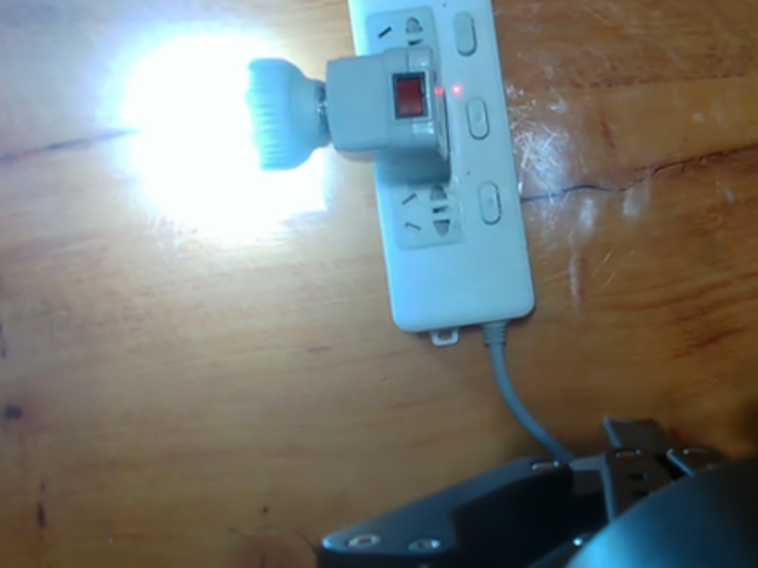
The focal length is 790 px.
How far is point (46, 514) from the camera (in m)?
0.42
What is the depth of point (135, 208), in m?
0.42
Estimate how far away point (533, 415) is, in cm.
41.2
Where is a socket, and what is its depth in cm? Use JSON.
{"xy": [449, 201], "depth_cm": 39.1}
